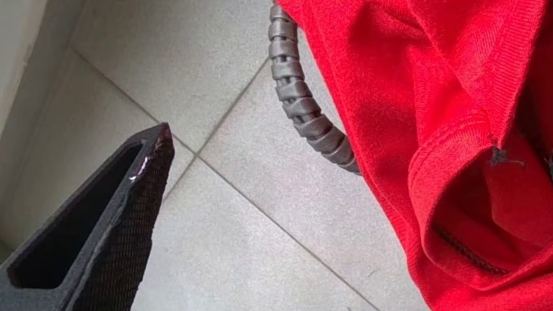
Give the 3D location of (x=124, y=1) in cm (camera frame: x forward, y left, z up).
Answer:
(68.3, 19.5, 20.0)

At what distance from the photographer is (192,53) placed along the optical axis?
2.234 ft

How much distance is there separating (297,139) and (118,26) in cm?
28.4

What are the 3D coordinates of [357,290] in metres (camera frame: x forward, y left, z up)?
(0.777, -0.125, -0.209)

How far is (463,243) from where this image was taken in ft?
0.568

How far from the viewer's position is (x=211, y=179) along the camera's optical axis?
78.7cm

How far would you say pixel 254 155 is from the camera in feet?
2.384

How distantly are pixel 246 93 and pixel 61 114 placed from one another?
34.0 cm

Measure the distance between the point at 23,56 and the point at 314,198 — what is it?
0.422m

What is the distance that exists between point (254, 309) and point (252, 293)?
0.141ft

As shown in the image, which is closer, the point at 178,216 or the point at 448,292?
the point at 448,292

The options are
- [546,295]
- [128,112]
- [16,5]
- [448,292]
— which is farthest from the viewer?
[128,112]

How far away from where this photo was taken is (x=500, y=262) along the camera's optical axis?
0.561ft

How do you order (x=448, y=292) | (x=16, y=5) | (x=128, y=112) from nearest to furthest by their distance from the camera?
(x=448, y=292)
(x=16, y=5)
(x=128, y=112)

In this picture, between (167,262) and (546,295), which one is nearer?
(546,295)

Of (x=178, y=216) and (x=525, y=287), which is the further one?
(x=178, y=216)

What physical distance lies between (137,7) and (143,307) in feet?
2.047

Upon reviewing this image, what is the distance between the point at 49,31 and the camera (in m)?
0.689

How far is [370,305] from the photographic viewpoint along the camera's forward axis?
2.563ft

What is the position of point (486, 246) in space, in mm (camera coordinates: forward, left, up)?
(173, -73, -32)

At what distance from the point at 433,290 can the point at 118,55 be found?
636 millimetres

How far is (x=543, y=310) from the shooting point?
0.159 m

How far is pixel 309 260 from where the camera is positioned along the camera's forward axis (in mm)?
787
